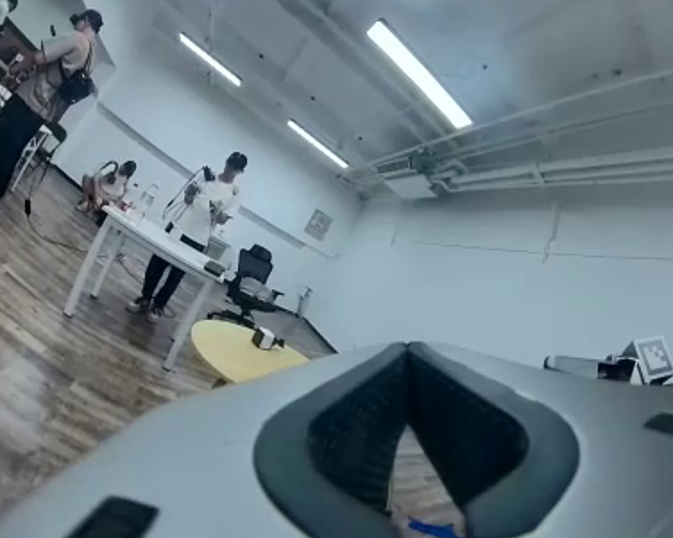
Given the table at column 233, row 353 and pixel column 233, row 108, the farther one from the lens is pixel column 233, row 108.
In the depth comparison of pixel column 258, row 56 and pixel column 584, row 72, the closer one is pixel column 584, row 72.
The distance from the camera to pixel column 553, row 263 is 7.4 feet.
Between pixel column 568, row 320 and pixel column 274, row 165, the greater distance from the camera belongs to pixel column 274, row 165.
